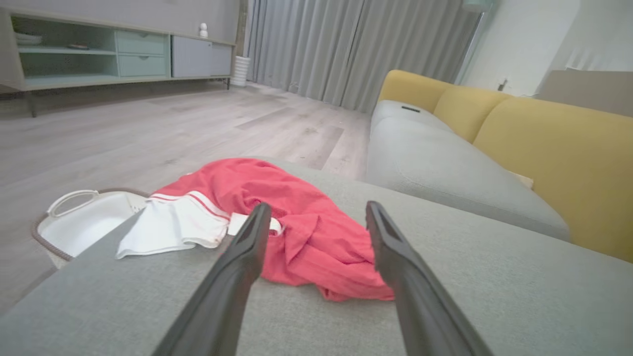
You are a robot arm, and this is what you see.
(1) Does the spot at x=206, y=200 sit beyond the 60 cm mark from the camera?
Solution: no
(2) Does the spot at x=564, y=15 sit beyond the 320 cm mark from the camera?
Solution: no
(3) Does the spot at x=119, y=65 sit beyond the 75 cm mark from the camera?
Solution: yes
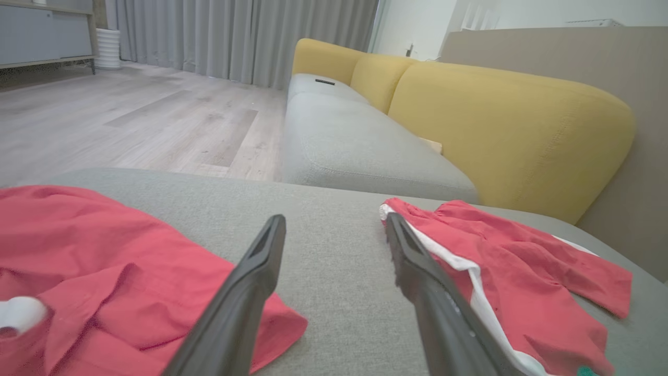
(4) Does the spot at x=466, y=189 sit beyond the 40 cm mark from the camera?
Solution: yes
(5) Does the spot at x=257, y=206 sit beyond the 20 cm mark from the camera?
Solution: yes
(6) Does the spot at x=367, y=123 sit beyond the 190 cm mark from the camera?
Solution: no
